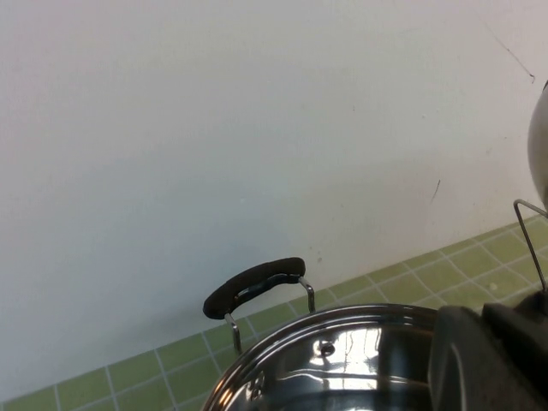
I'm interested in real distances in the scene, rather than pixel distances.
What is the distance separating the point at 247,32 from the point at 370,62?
0.409 ft

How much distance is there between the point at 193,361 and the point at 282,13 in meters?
0.346

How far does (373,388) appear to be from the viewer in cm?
42.5

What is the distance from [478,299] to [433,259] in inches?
3.24

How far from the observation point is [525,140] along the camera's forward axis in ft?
1.989

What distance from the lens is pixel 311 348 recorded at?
0.393m

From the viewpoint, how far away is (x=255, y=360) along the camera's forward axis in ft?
1.200

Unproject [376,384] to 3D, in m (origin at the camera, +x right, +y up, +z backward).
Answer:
(0.086, -0.140, -0.424)

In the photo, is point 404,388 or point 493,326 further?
point 404,388

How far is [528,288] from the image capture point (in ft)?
1.943

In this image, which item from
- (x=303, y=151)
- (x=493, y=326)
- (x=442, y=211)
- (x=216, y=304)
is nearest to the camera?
(x=493, y=326)

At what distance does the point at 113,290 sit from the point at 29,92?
0.204m

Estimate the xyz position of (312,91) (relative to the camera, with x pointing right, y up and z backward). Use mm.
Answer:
(37, 109, -464)

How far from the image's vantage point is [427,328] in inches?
15.49

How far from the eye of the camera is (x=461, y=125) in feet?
1.826

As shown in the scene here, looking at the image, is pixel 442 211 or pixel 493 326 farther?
pixel 442 211

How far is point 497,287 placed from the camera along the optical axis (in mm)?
599

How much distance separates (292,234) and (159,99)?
20.8 cm

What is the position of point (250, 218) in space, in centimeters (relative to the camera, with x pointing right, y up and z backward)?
(-2.0, -0.7, -51.4)

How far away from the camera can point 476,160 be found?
0.594m

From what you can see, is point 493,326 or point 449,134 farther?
point 449,134

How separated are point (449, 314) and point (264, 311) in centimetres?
50.7

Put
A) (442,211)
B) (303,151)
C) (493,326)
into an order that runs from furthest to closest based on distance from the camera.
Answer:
(442,211), (303,151), (493,326)
